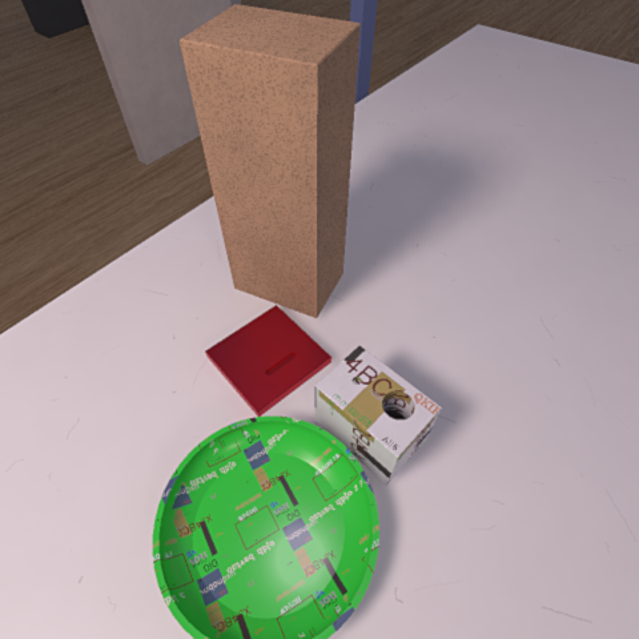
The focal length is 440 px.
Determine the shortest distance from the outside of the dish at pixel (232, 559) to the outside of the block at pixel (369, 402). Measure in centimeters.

0.6

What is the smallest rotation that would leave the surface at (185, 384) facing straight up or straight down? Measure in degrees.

0

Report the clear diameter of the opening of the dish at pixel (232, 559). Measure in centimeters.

12.7

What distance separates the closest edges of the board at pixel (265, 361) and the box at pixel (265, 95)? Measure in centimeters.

0.6

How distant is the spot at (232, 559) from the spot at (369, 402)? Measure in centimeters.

12.6

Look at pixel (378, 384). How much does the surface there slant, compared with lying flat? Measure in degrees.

0

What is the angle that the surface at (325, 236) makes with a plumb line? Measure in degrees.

0

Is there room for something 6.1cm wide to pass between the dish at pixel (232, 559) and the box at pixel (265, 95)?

yes

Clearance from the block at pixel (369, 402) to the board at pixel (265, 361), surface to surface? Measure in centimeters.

2.5

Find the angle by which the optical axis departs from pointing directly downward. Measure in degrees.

38

